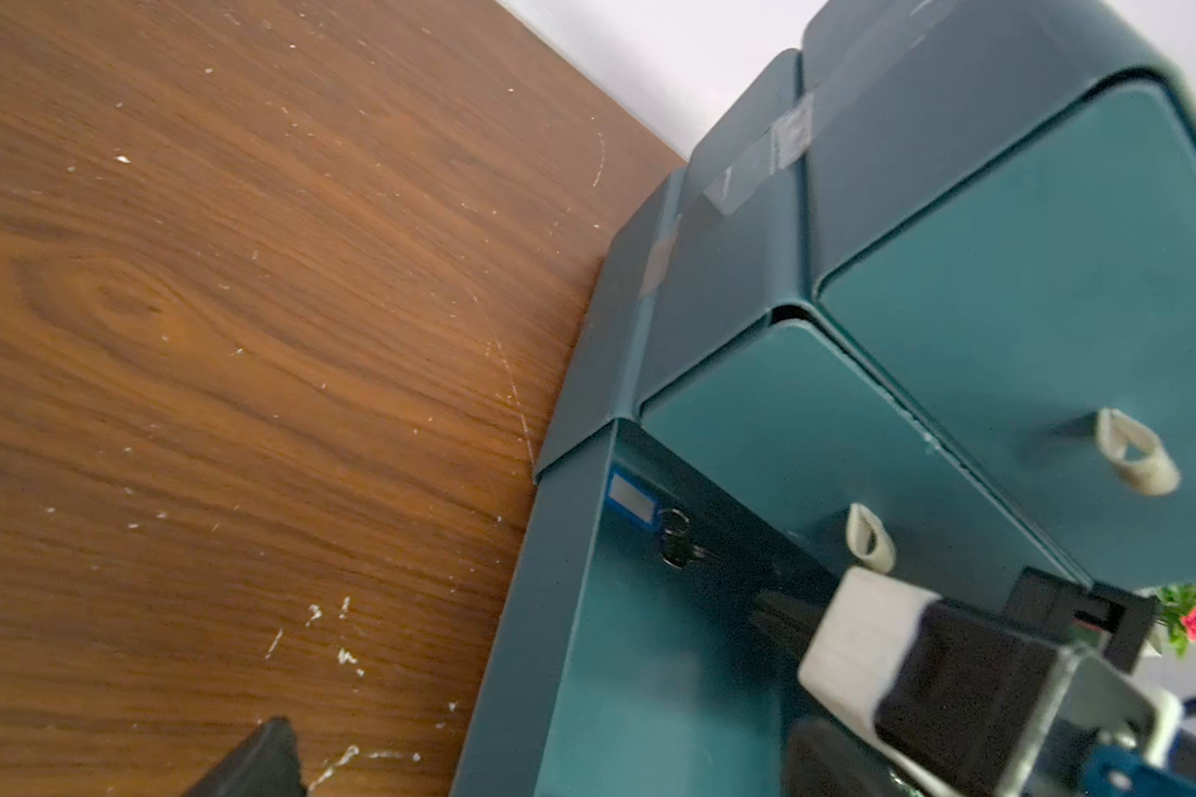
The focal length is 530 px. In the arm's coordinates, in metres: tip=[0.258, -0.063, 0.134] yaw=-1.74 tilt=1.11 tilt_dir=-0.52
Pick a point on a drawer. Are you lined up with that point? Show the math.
Drawer: at (780, 420)
Going straight down, the gripper lands at: (340, 746)
Error right in the image ≈ 0.097 m
Error up in the image ≈ 0.091 m
Image right, in the arm's axes = (cos(yaw), sin(yaw)) = (cos(-1.74), sin(-1.74)) = (-0.168, -0.986)
Image up, in the arm's axes = (-sin(yaw), cos(yaw)) = (0.986, -0.168)
Move = error right × image right + error up × image up = 0.097 × (-0.168, -0.986) + 0.091 × (0.986, -0.168) = (0.073, -0.111) m
Target = tip + move = (0.258, -0.063) + (0.073, -0.111) = (0.331, -0.174) m
Distance to move = √(0.073² + (-0.111)²) = 0.133 m
Lined up (within 0.02 m)? 0.133 ≥ 0.02, so no
